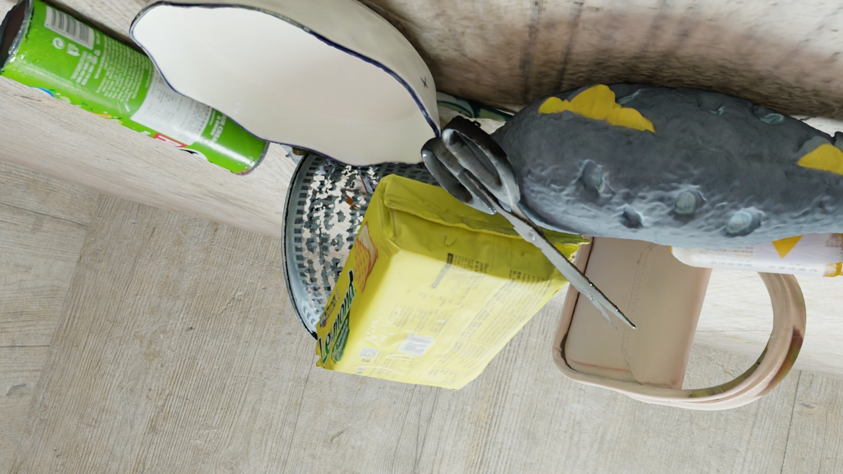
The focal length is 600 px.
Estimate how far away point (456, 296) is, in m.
0.471
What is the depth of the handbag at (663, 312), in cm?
55.7
